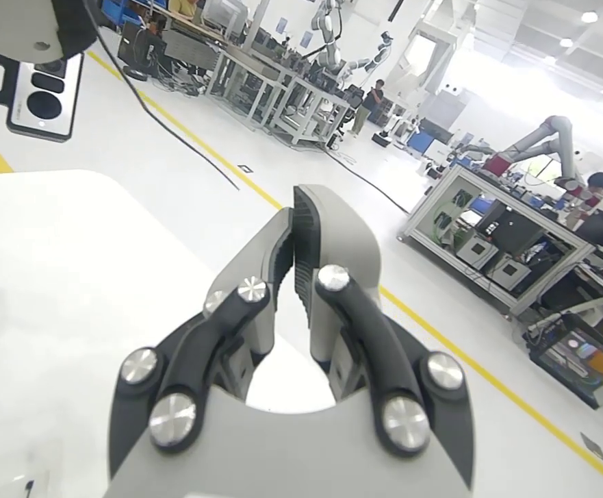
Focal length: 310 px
[INFO] farther item, pixel (204, 213) vs pixel (432, 68): Pixel (432, 68).
[INFO] distance pixel (204, 213) to pixel (432, 68): 5.63 metres.
[INFO] lens-to-pixel (130, 274) distance: 0.43 metres.
[INFO] far object pixel (132, 55) vs pixel (1, 273): Pixel (132, 55).
[INFO] pixel (277, 55) distance to camera: 3.63 metres.
